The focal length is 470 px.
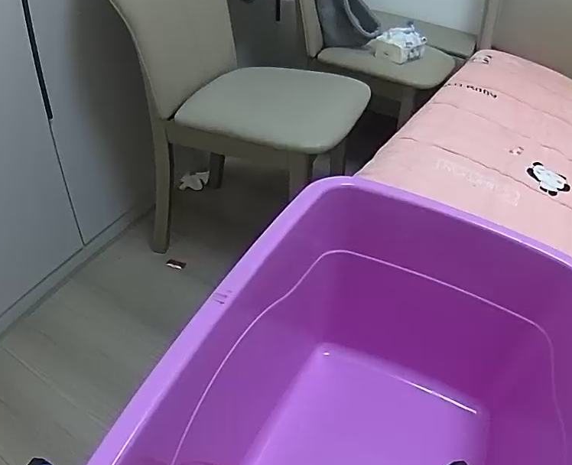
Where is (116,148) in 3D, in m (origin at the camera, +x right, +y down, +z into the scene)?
(-0.447, -0.240, 1.199)

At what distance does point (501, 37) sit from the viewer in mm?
1535

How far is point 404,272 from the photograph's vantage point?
394 millimetres

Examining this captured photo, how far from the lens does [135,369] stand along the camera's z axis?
0.985 meters

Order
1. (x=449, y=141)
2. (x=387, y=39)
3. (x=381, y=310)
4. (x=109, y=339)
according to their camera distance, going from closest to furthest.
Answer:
1. (x=381, y=310)
2. (x=449, y=141)
3. (x=109, y=339)
4. (x=387, y=39)

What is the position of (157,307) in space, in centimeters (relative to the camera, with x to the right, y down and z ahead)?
(-32.2, 18.1, 113.2)

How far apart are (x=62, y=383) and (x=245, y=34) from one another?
124.3 cm

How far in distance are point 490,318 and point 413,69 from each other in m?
1.079

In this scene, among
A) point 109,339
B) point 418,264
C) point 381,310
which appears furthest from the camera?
point 109,339

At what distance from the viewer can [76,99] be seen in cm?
101.5

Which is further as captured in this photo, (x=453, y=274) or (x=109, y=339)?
(x=109, y=339)

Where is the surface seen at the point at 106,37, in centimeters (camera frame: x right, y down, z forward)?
(-41.6, -49.5, 101.9)

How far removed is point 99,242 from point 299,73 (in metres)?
0.715

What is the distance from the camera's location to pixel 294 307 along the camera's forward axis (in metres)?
0.374

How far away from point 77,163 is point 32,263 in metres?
0.278

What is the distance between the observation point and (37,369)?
37.62 inches

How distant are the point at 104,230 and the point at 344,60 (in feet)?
2.816

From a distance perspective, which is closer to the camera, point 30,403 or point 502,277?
point 502,277

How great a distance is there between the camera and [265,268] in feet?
0.980

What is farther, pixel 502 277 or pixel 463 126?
pixel 463 126

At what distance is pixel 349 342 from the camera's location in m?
0.455

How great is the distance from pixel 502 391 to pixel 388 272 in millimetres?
159

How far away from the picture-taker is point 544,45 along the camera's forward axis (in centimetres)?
144.0
